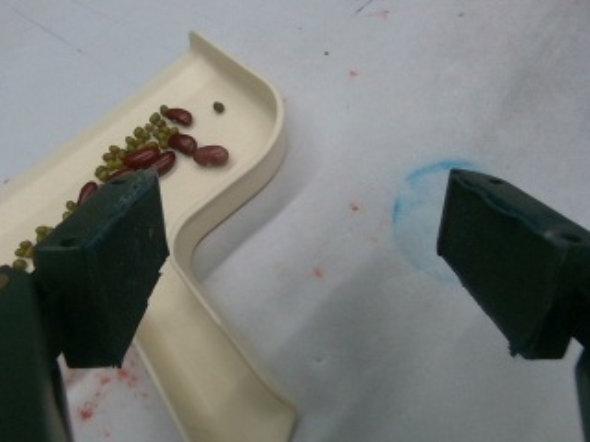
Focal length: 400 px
* **pixel (522, 260) ↔ pixel (568, 396) distance (cm):** 6
* **line length the cream dustpan @ (176, 323) to pixel (354, 383) (cm):** 7
* **pixel (522, 260) distance to camera (cm):** 8
